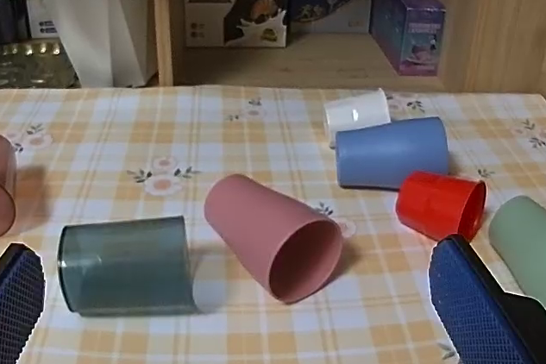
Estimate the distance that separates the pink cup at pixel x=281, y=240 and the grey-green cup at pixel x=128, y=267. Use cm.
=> 10.6 centimeters
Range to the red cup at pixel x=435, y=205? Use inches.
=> 16.6 inches
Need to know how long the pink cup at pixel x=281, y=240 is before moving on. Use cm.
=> 11.8 centimeters
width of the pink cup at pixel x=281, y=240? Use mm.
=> 63 millimeters
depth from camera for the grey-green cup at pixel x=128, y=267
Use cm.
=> 34.6 centimeters
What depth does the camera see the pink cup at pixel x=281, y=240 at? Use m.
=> 0.357 meters
